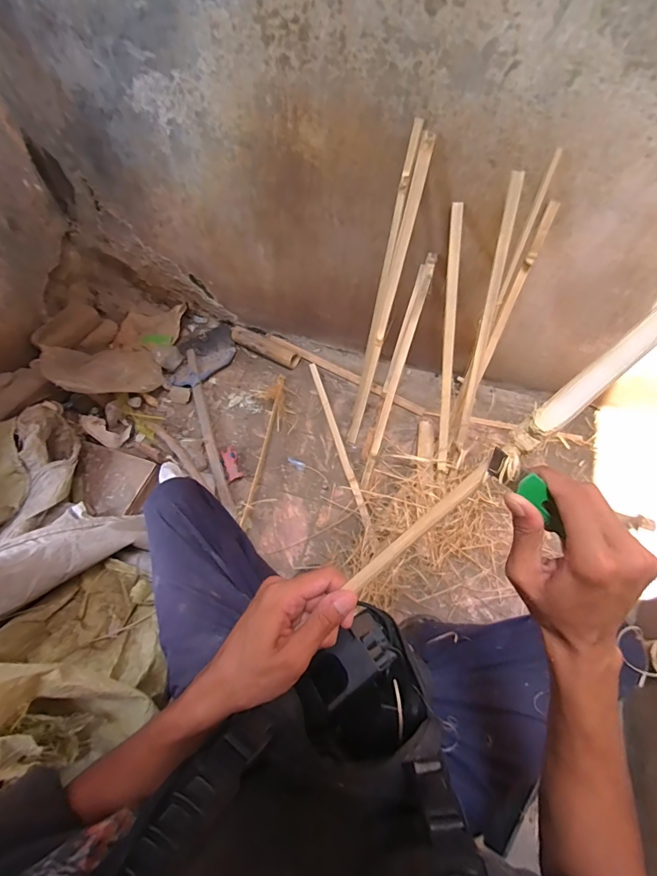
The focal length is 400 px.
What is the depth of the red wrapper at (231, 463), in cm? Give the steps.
Opposite edges: (227, 447), (236, 481)
True span ≈ 10.0 cm
Span in the image = √((236 − 227)² + (481 − 447)²) = 35 px
Distance = focal length × true span ÷ span in the image = 400 × 10.0 ÷ 35 = 114.3 cm
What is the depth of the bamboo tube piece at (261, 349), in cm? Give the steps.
Opposite edges: (231, 329), (298, 363)
True span ≈ 25.5 cm
Span in the image = √((298 − 231)² + (363 − 329)²) = 75 px
Distance = focal length × true span ÷ span in the image = 400 × 25.5 ÷ 75 = 136.0 cm
